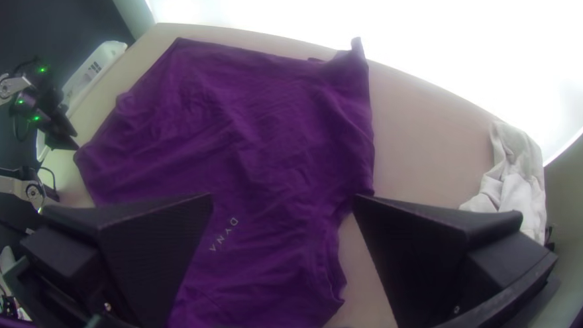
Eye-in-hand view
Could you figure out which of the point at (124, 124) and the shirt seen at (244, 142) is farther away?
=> I'd go with the point at (124, 124).
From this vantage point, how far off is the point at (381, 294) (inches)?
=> The point at (381, 294) sits about 9.6 inches away.
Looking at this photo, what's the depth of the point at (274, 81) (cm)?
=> Roughly 38.9 centimetres.
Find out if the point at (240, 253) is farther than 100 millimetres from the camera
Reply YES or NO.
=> YES
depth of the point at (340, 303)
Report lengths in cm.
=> It's about 23.2 centimetres away.
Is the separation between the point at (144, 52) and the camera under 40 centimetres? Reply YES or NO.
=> NO
